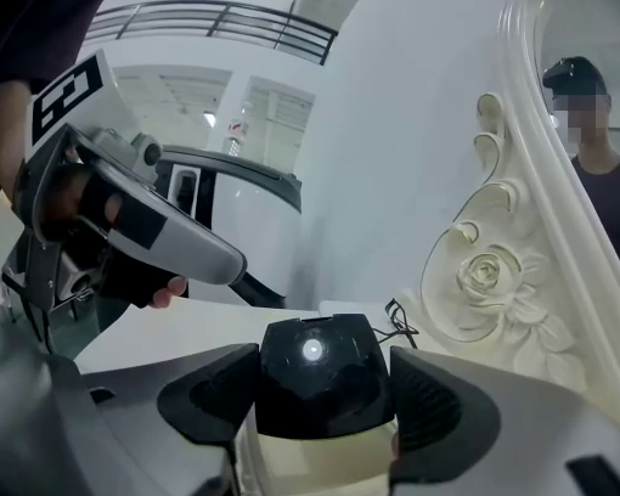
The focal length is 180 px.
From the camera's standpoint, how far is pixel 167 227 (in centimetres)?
7.7

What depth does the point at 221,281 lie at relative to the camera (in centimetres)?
10.2

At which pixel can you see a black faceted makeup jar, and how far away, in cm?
(321, 371), 8.8 cm

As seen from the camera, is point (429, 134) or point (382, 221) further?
point (382, 221)

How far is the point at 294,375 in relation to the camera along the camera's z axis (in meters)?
0.087

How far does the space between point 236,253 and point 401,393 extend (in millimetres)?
121

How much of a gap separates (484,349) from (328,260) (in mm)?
523

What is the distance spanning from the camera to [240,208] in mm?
451

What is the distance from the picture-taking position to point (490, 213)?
0.148 meters

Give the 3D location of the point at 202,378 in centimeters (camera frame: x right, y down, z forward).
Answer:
(-4.5, 5.2, 6.0)

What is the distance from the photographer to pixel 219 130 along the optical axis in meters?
1.696

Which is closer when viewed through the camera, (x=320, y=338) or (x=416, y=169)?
(x=320, y=338)

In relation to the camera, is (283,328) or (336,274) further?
(336,274)

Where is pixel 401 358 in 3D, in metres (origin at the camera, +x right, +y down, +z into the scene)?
(0.048, 0.058, 0.082)

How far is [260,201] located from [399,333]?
0.425 meters

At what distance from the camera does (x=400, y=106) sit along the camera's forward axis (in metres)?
0.373

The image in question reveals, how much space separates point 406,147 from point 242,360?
454mm

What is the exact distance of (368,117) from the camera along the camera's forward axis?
0.530 metres
